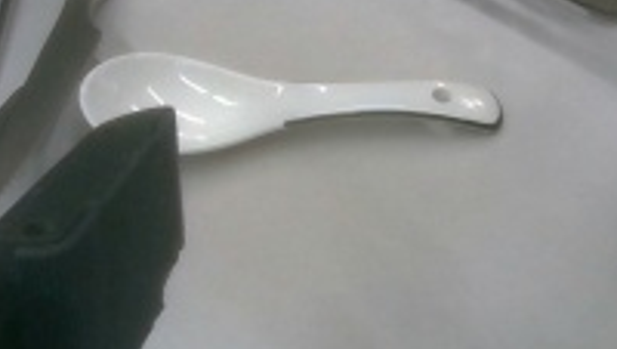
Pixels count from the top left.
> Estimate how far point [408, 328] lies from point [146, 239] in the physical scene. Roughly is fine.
about 11 cm
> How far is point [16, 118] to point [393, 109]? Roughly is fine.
about 13 cm
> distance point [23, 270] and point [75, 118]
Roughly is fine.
about 19 cm
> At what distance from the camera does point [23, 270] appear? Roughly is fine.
about 7 cm
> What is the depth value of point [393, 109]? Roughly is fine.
about 22 cm
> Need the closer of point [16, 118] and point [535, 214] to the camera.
point [535, 214]
